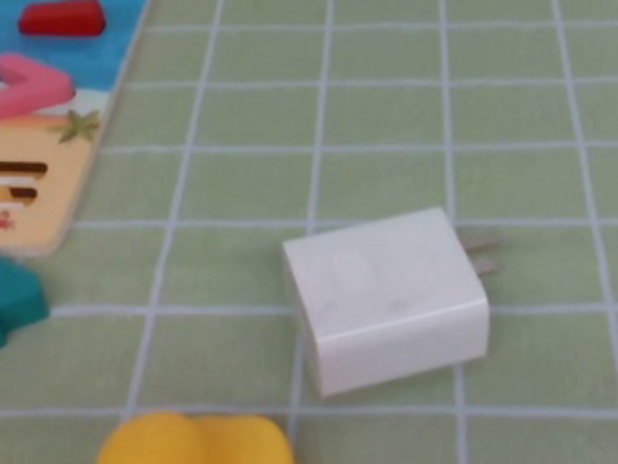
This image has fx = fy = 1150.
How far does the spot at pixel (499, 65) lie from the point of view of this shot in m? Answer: Its depth is about 0.467 meters.
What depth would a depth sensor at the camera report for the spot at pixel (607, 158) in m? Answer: Looks like 0.424 meters.
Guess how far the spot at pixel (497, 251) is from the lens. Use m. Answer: 0.393 meters or so.
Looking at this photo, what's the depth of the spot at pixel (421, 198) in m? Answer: It's about 0.415 meters away.
